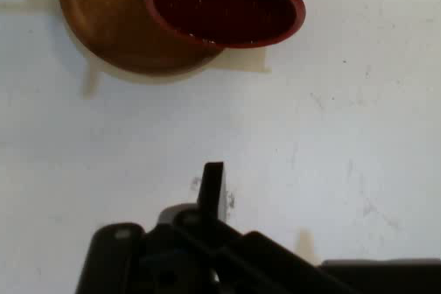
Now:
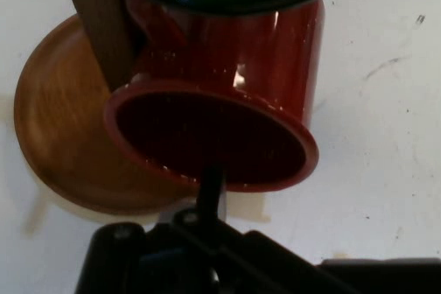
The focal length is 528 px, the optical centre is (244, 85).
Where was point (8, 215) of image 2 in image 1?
[68, 83]
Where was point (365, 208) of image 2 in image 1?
[342, 55]
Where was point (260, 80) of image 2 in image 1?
out of view
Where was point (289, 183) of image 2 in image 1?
[285, 36]
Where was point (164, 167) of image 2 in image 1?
[190, 34]
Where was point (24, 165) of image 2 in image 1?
[73, 44]
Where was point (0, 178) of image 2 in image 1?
[56, 55]
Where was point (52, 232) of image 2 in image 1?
[105, 92]
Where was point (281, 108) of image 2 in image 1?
out of view
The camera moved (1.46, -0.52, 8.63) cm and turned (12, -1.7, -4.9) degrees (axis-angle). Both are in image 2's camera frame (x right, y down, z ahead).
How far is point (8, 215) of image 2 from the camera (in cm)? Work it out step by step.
Same point in image 1: (68, 83)
Lens distortion: small
With the camera's turn undone = (68, 83) rotated by (-12, 1.7, 4.9) degrees = (78, 180)
Shift in x = 78 - 8 = 70 px
Pixels from centre = 78 - 244 = -166 px
Depth = (focal length × move right - pixels from centre × move ahead) / shift = (528 × 1.46 - (-166) × 8.63) / 70 = (770.88 - (-1432.58)) / 70 = 2203.46 / 70 = 31.5 cm
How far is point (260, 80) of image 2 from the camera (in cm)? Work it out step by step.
Same point in image 1: out of view, so can't triangulate
Depth ≈ 21.5 cm
